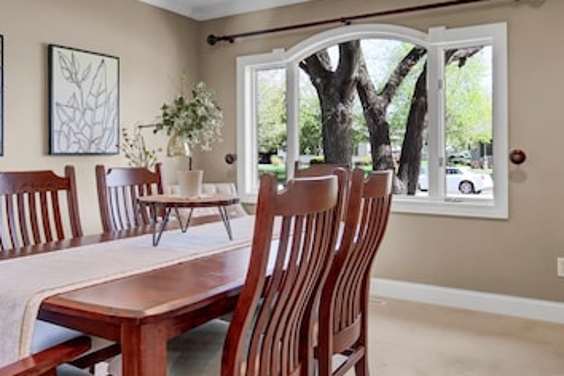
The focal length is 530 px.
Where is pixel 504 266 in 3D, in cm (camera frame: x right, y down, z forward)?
(152, 54, 376)

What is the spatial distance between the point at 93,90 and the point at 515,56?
9.88 ft

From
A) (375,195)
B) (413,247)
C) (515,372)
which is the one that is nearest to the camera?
(375,195)

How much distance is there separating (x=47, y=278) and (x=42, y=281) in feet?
0.13

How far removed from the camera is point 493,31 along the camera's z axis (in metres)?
3.69

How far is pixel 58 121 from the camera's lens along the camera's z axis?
11.9 feet

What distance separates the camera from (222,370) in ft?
4.79

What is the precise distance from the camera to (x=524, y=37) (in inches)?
142

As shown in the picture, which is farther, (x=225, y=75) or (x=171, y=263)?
(x=225, y=75)

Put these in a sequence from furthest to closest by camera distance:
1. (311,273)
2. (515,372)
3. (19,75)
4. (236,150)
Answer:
(236,150) → (19,75) → (515,372) → (311,273)

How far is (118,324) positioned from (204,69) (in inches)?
158

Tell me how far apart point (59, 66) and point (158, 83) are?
1.02 metres

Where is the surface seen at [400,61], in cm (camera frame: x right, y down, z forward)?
(92, -99, 415)

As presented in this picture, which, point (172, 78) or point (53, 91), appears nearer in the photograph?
point (53, 91)

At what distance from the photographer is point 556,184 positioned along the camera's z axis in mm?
3567

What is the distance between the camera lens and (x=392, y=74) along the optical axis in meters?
4.20

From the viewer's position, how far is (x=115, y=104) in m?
4.07

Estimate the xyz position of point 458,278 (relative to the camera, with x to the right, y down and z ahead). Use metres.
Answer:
(1.26, 0.64, 3.93)

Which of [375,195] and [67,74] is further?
[67,74]

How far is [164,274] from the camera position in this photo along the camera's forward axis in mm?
1630

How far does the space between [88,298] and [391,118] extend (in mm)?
3286

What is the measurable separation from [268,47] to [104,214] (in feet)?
8.44

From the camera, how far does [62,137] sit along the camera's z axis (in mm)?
3675
